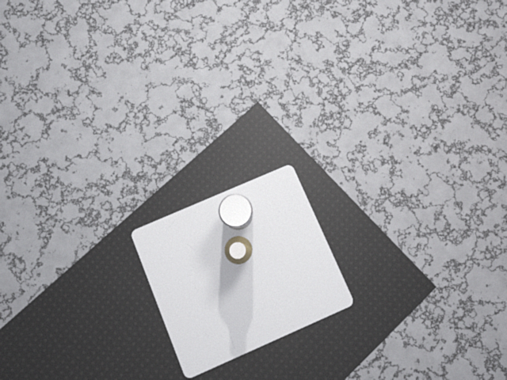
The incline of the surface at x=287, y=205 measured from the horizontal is 0°.
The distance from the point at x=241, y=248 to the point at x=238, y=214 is 6 cm.
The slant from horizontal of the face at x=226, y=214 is 1°.
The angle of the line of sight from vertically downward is 8°.
